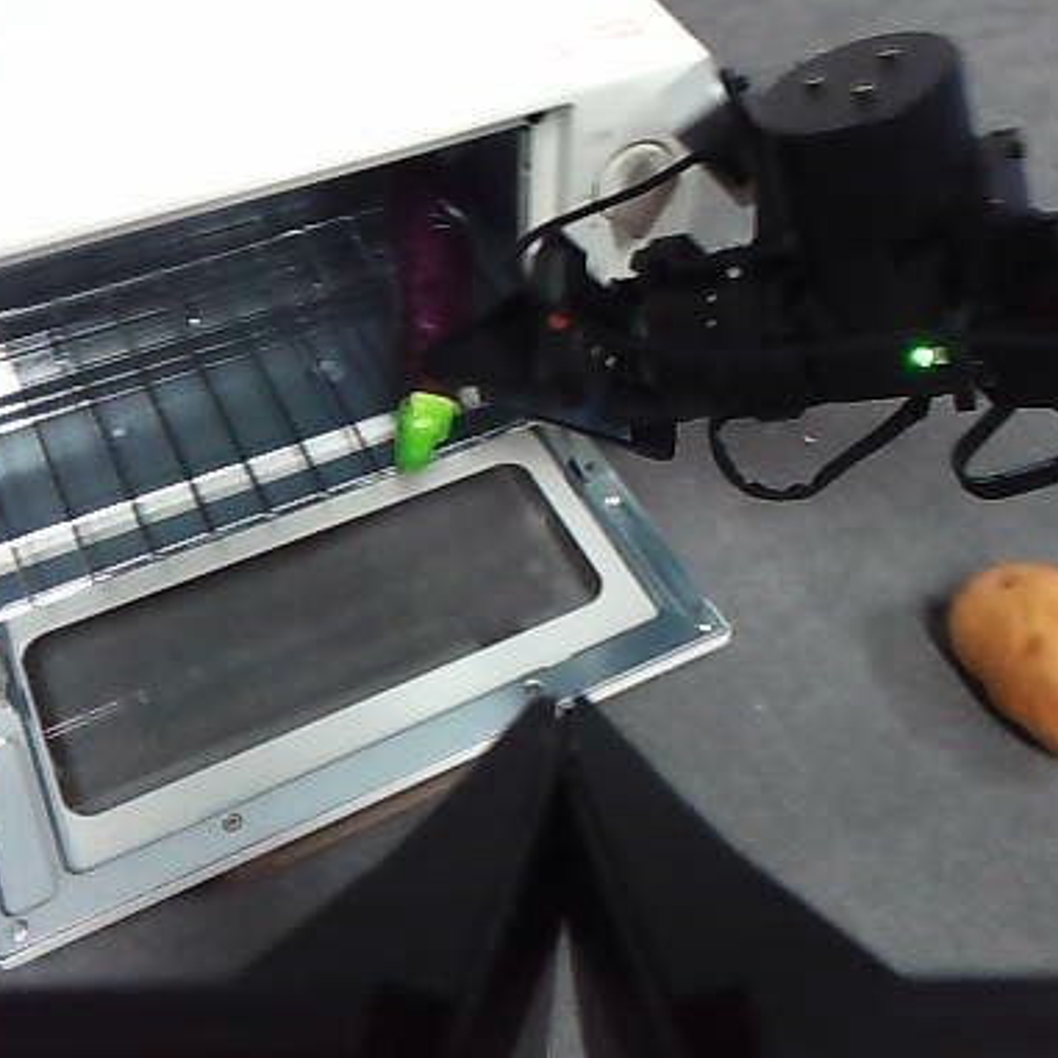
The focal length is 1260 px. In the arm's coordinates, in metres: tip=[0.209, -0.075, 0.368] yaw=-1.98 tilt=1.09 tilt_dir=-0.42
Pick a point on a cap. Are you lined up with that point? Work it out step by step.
Cap: pixel (426, 423)
Spot straight below the gripper: below the picture
Offset right in the picture ≈ -0.053 m
Offset up in the picture ≈ 0.318 m
Picture right, in the arm's axes = (cos(yaw), sin(yaw)) = (cos(-1.98), sin(-1.98)) = (-0.398, -0.917)
Picture up, in the arm's axes = (-sin(yaw), cos(yaw)) = (0.917, -0.398)
Move = offset right × picture right + offset up × picture up = -0.053 × (-0.398, -0.917) + 0.318 × (0.917, -0.398) = (0.313, -0.078) m
Goal = tip + move = (0.209, -0.075) + (0.313, -0.078) = (0.522, -0.153) m
Length of the move = √(0.313² + (-0.078)²) = 0.323 m
Lined up (within 0.02 m)? 0.323 ≥ 0.02, so no
